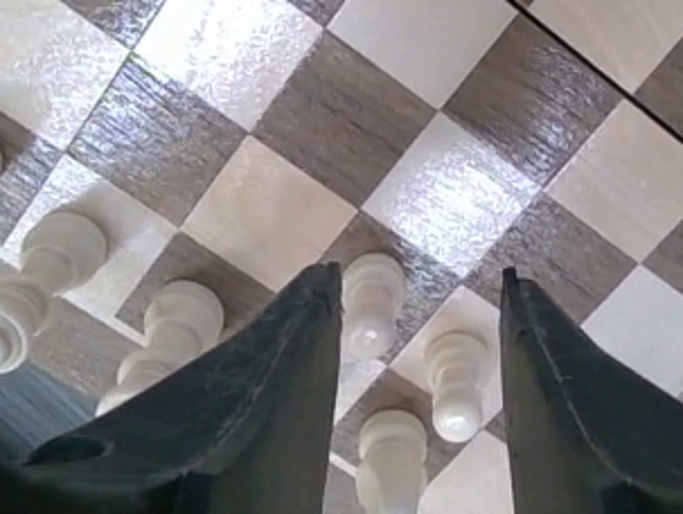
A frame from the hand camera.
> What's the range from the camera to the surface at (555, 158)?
19.6 centimetres
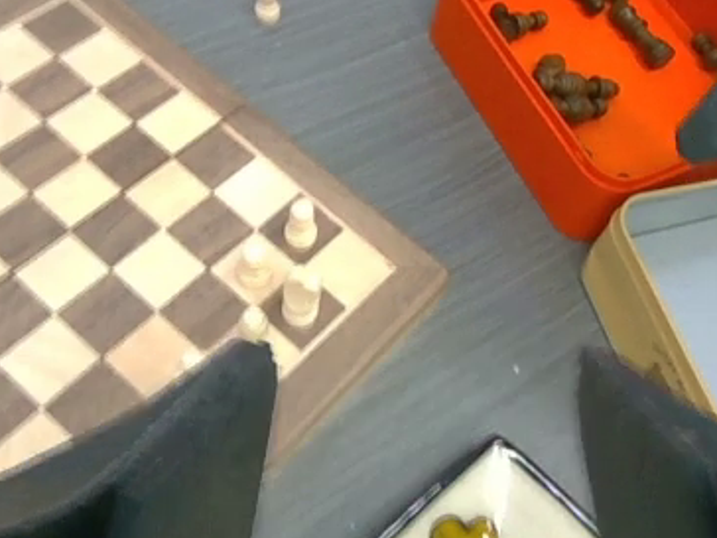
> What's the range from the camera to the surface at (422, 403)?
37.6 centimetres
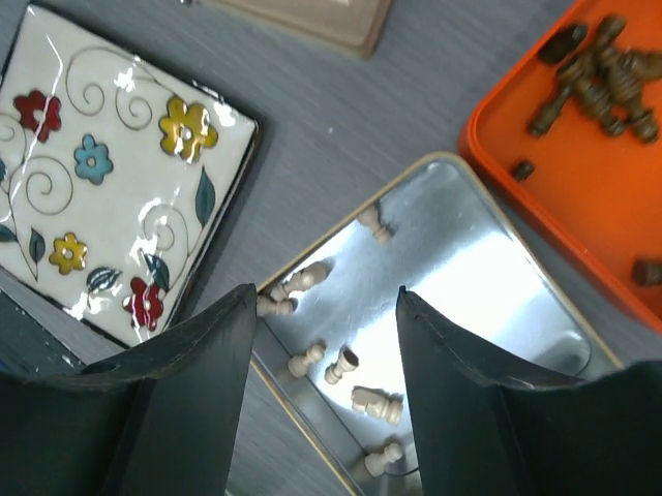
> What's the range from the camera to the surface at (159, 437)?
6.7 centimetres
